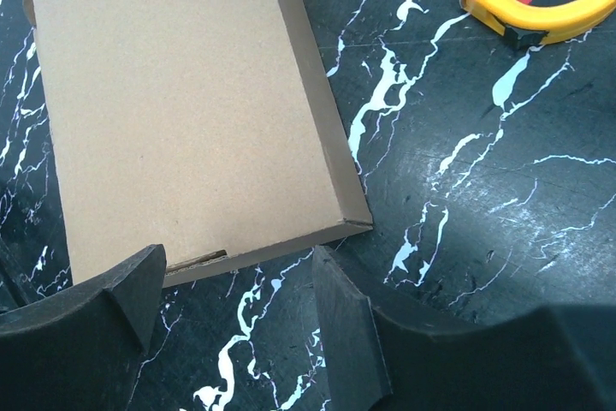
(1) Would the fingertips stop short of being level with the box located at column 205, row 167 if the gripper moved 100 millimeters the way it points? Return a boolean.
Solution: false
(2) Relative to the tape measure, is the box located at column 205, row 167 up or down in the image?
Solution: down
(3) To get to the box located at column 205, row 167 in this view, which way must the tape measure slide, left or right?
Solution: left
